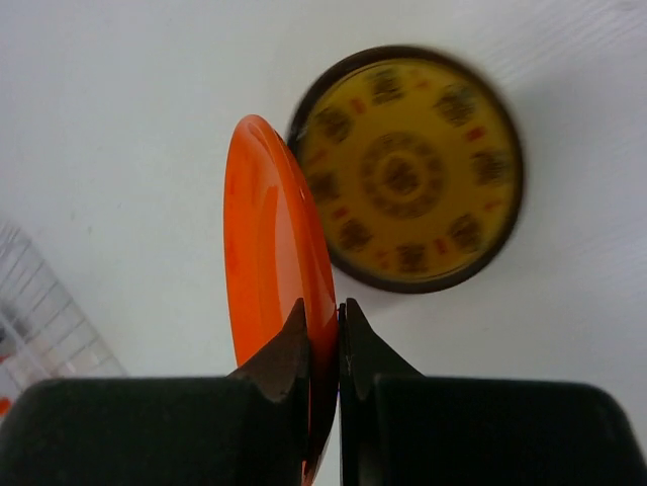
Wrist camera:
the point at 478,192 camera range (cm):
22.7
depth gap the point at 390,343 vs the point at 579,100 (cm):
11.1
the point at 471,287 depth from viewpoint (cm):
25.8
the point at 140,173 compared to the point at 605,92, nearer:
point at 605,92
